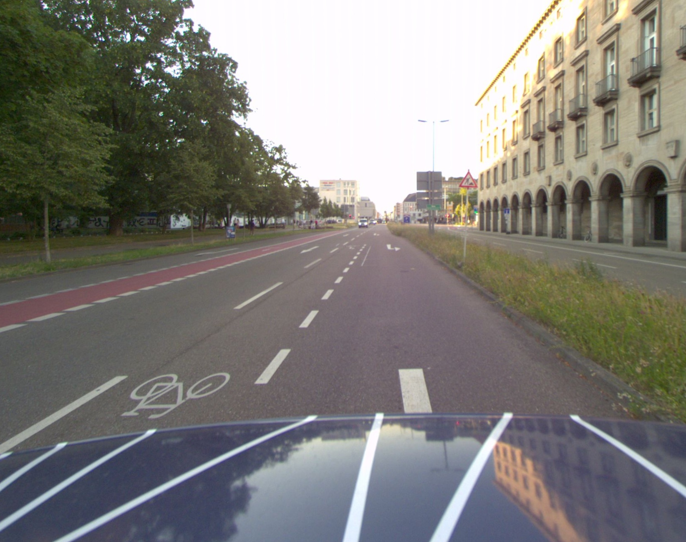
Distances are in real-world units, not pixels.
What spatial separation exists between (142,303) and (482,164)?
178ft

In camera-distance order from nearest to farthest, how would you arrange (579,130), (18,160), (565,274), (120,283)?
(565,274)
(120,283)
(18,160)
(579,130)

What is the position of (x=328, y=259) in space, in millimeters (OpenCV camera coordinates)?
(-538, -565, 16662)

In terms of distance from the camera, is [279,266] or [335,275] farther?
[279,266]

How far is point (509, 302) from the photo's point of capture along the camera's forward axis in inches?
237

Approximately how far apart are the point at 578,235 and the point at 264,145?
53132 mm

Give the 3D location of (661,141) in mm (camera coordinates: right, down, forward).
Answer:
(16829, -6761, 17770)

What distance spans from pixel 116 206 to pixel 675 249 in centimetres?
3273

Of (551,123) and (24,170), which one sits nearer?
(24,170)

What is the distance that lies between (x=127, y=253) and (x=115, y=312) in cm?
1497

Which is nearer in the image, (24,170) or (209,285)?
(209,285)

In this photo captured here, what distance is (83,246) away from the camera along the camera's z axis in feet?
75.9

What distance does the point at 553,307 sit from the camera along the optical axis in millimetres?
5966

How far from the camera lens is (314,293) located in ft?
30.0

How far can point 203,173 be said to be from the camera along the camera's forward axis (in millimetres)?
25264

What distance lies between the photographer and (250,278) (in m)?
11.9

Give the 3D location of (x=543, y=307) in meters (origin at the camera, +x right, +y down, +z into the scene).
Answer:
(3.07, 0.55, 5.63)

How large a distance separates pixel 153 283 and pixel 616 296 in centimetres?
1147

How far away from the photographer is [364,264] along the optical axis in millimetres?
14048

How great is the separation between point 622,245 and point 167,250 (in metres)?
27.5

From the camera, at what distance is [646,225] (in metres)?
20.5

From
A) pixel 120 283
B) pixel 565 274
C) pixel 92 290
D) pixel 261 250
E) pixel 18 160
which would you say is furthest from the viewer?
pixel 261 250

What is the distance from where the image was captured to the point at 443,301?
24.9 feet
